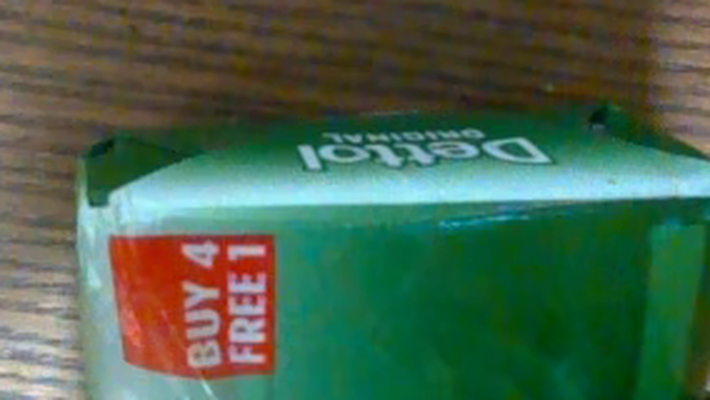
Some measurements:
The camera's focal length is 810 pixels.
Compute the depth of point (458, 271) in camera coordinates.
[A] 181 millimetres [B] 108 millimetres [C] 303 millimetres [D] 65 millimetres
D
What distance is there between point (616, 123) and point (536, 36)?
12 millimetres
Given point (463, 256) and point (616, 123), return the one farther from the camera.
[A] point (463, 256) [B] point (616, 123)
B
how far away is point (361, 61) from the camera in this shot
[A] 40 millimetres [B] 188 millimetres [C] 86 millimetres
C
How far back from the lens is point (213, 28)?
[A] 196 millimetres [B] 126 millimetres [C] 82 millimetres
C
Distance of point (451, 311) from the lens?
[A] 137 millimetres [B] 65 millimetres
B
